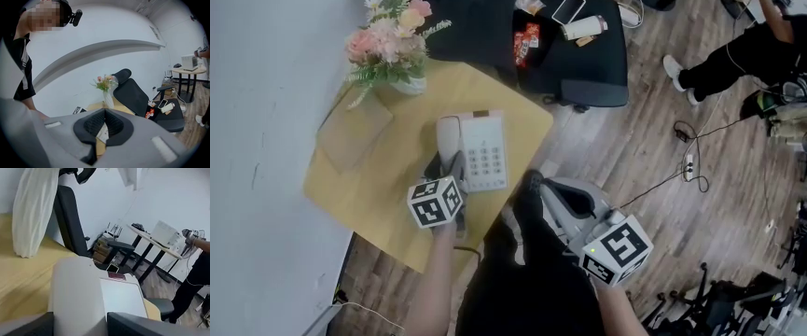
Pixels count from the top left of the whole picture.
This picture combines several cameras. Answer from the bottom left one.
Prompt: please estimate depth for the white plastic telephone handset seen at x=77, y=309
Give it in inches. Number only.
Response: 3.5

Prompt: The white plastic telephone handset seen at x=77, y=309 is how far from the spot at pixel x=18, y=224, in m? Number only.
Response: 0.188

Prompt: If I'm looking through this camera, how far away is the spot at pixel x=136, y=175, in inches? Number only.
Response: 66.9

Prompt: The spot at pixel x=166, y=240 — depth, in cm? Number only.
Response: 146.1

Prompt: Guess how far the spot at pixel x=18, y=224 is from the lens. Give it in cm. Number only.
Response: 17.5

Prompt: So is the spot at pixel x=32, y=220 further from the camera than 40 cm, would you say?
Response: no

